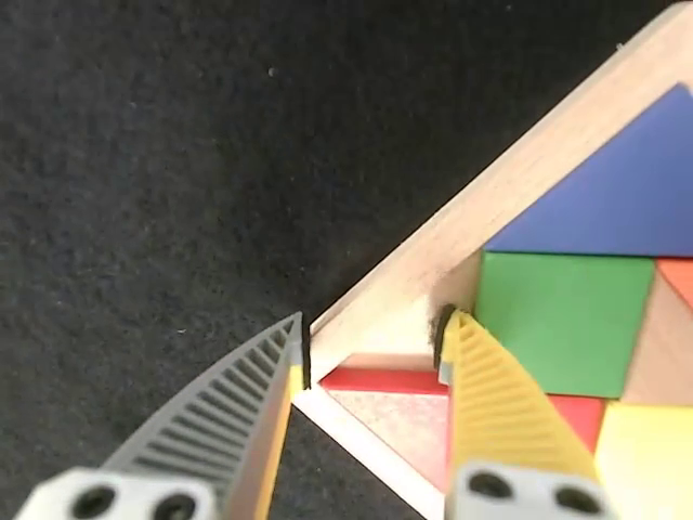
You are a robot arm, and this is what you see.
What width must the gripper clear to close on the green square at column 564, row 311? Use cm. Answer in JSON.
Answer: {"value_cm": 3.7}
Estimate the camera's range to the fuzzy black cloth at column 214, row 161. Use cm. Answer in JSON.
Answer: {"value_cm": 10.9}
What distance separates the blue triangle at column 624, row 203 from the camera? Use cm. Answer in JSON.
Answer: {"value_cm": 10.5}
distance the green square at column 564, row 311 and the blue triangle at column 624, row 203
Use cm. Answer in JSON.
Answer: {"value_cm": 2.7}
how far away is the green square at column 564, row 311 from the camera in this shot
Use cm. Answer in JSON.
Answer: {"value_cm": 11.5}
